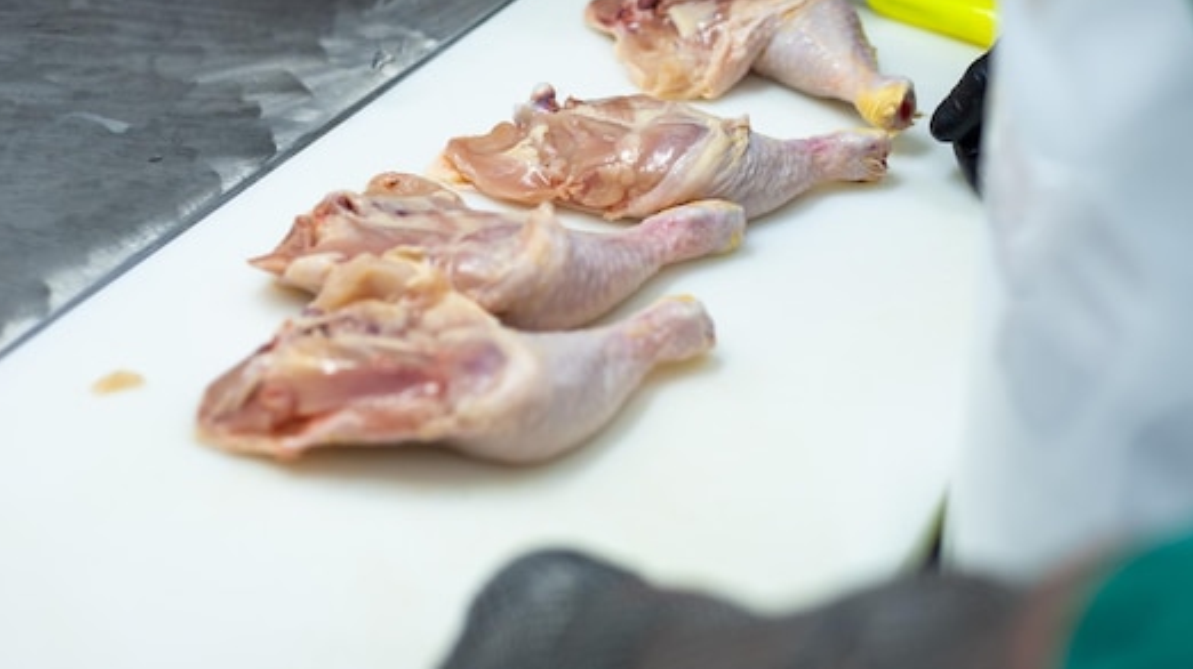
Operator: Determine whether the knife is positioned at a distance of less than 0.69 m from the camera.
A. Yes
B. No
Robot: B.
Operator: what depth is the raw poultry meat located at [435, 371] at
A. 1.29 m
B. 0.51 m
C. 0.81 m
Robot: A.
Operator: Which has the larger depth value, the point at [1025, 17] or the black glove located at [965, 119]?
A. the black glove located at [965, 119]
B. the point at [1025, 17]
Robot: A.
Operator: Estimate the camera's range to the point at [698, 432].
A. 1.33 m
B. 2.47 m
Robot: A.
Operator: How much distance separates the camera from the point at [42, 176]?
A. 0.77 m
B. 0.20 m
C. 0.39 m
D. 1.50 m
Robot: D.
Operator: Is the point at [398, 313] in excess of 1 m from the lens?
A. Yes
B. No
Robot: A.
Operator: What distance separates the black glove located at [965, 119] from the raw poultry meat located at [435, 371]?
A. 0.73 m
B. 0.39 m
Robot: B.
